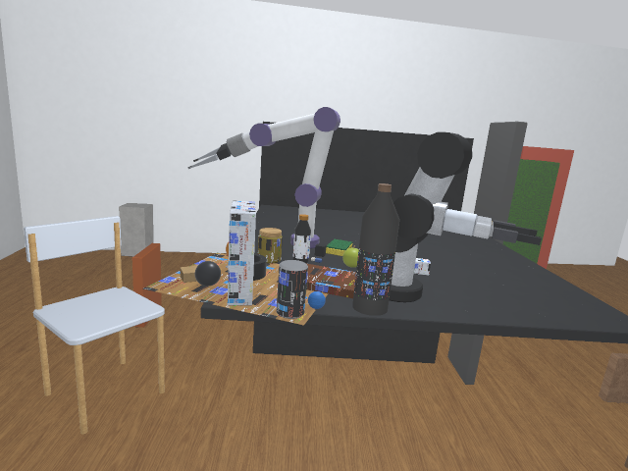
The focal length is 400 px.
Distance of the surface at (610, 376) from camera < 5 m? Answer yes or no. yes
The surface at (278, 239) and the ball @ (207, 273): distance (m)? 0.30 m
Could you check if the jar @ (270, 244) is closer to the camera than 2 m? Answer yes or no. yes
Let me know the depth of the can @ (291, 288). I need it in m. 0.88 m
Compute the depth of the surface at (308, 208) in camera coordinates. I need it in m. 1.44 m
